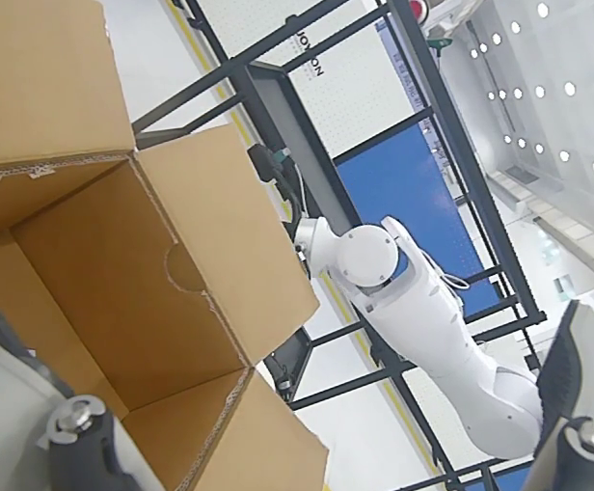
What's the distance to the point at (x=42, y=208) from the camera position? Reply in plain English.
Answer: The point at (x=42, y=208) is at a depth of 43.8 cm.
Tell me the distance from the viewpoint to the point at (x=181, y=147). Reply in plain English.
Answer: The point at (x=181, y=147) appears at a camera distance of 45.2 cm.
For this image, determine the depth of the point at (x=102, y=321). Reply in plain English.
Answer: The estimated depth of the point at (x=102, y=321) from the camera is 45.4 cm.
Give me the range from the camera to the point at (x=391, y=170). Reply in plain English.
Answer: Along the camera's viewing axis, the point at (x=391, y=170) is 304.2 cm out.
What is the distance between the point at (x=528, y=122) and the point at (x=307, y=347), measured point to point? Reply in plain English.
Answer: The distance of the point at (x=528, y=122) from the point at (x=307, y=347) is about 637.0 cm.
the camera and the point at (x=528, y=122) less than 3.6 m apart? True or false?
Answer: false
